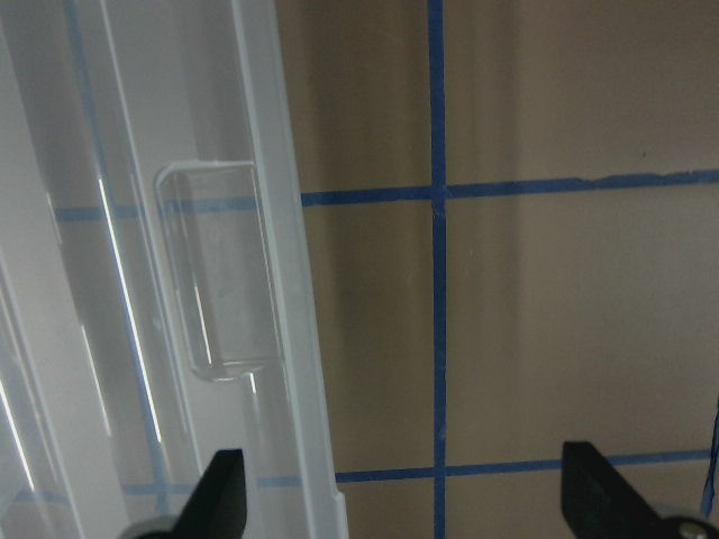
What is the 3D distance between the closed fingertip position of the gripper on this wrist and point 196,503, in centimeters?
6.5

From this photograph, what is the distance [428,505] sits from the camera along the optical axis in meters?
0.46

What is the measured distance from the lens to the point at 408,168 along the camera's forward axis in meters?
0.38

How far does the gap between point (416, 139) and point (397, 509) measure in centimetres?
31.7

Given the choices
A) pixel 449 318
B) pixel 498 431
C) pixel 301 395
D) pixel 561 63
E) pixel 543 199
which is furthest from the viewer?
pixel 498 431

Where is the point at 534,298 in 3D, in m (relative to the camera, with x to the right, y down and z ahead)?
(0.134, 0.022, 0.407)

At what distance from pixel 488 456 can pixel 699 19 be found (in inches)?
14.34

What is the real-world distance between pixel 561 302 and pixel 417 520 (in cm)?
23.1

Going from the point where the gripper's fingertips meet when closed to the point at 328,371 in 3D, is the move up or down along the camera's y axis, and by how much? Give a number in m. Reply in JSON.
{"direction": "down", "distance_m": 0.024}

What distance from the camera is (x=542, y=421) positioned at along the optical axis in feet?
1.44

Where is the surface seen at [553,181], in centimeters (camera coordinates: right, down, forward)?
(14.0, -6.4, 38.1)

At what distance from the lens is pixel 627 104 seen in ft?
1.20

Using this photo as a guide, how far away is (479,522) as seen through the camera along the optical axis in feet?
1.53

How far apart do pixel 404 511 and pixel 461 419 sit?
0.10 meters

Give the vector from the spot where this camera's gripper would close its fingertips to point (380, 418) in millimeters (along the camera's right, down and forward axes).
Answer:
(4, 66, 274)

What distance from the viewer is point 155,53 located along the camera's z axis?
0.35m

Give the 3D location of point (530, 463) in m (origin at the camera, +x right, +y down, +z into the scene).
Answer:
(0.146, 0.167, 0.450)

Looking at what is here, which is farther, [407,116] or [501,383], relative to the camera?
[501,383]

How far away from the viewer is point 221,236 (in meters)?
0.39

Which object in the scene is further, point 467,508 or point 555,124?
point 467,508

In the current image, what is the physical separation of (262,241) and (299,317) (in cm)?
18.0

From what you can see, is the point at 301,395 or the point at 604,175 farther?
the point at 604,175

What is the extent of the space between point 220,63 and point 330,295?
18.2cm

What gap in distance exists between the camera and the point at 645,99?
0.37 m

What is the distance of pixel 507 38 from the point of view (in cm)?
35.3

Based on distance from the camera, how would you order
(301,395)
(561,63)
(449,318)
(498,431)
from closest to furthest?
1. (301,395)
2. (561,63)
3. (449,318)
4. (498,431)

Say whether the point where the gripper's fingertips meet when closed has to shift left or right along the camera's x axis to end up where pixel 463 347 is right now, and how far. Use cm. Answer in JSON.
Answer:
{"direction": "right", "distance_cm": 6.9}
